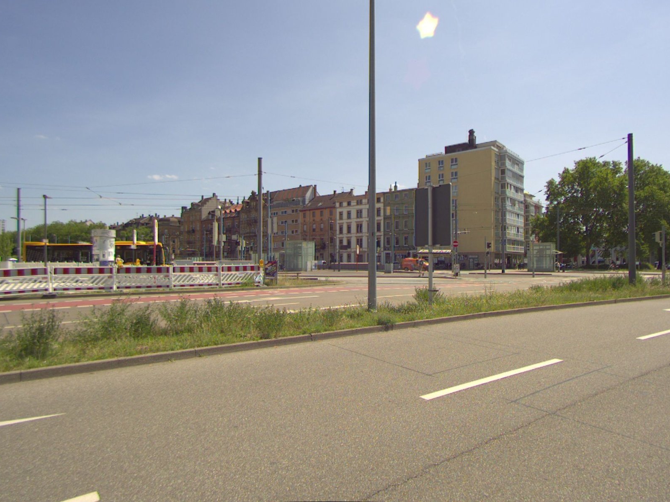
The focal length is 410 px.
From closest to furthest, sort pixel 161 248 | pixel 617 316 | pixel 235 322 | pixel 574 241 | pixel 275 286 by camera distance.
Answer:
pixel 235 322 → pixel 617 316 → pixel 275 286 → pixel 161 248 → pixel 574 241

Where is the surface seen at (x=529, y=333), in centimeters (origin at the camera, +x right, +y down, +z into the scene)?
(364, 149, 771)

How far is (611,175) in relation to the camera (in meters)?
70.8

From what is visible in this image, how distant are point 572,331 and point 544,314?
7.48ft

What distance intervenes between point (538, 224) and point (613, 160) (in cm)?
1850

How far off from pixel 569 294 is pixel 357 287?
8558 millimetres

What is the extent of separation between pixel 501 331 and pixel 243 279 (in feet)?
46.9

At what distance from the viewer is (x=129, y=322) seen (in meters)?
7.21

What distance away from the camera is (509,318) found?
9.51 m

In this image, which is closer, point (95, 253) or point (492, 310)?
point (492, 310)

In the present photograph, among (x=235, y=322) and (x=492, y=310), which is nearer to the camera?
(x=235, y=322)

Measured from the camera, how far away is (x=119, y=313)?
7582mm

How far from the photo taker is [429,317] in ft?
29.5

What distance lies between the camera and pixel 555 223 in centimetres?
7378

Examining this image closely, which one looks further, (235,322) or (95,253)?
(95,253)

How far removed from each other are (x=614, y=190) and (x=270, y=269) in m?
70.2

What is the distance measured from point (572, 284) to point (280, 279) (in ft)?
44.5

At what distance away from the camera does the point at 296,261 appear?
58774 mm

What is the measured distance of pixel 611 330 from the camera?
8.15m

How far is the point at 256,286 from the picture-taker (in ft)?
63.4

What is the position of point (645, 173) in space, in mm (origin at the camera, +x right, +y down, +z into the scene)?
(56349, -13448, 75199)

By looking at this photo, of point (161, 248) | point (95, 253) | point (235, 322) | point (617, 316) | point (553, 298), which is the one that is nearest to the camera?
point (235, 322)

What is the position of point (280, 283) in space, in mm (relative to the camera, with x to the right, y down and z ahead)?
(-2674, 1523, 20340)
